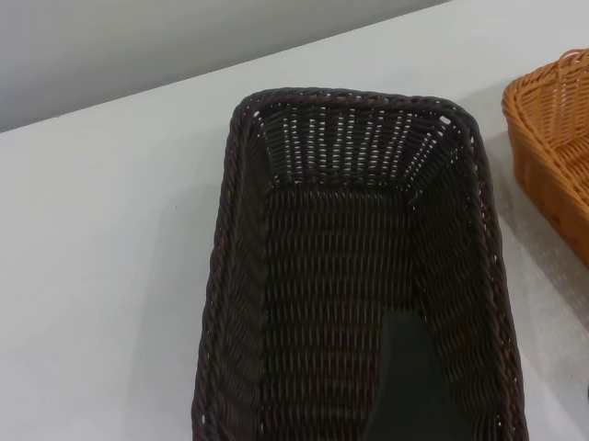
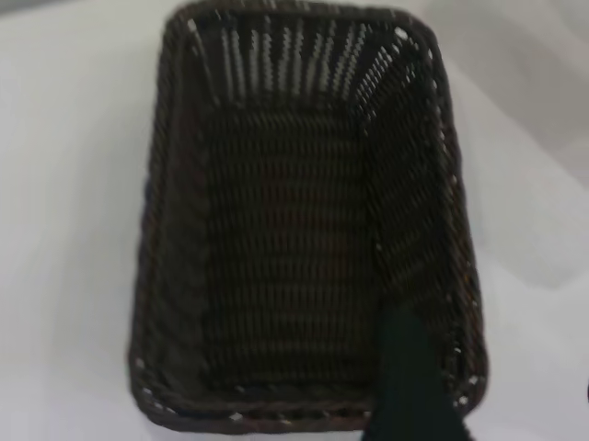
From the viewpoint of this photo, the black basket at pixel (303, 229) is 45.9 cm away.
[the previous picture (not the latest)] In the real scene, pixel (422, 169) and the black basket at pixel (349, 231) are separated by 8.9 cm, point to point.
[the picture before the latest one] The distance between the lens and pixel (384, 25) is 68.2 cm.
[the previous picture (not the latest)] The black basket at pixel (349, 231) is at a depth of 52.4 cm.
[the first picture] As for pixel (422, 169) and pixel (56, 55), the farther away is pixel (56, 55).
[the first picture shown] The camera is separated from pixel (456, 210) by 46.3 cm.
